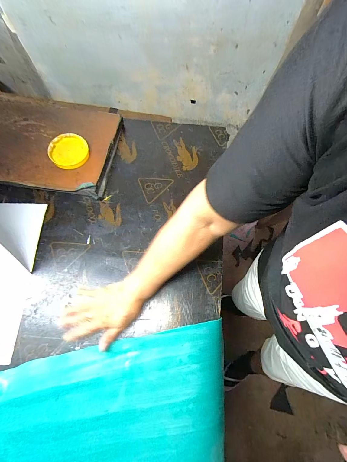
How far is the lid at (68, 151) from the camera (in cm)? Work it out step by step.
Edges: (47, 151), (89, 151)
Physical size: about 10.6 cm
Apparent size = 89 - 47 = 42 px
Focal length: about 220 px
Distance from the camera = focal length * physical size / apparent size = 220 * 10.6 / 42 = 55.5 cm
